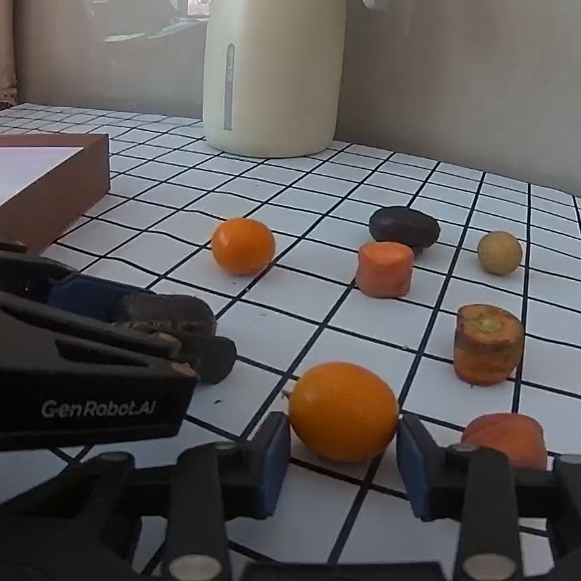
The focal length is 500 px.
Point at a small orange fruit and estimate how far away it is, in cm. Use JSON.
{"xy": [343, 410], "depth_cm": 13.7}
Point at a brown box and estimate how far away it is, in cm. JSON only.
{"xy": [30, 198], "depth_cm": 24.2}
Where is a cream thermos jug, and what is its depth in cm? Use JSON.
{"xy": [276, 26], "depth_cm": 37.5}
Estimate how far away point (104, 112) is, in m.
0.572
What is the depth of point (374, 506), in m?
0.153
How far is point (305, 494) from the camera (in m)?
0.156
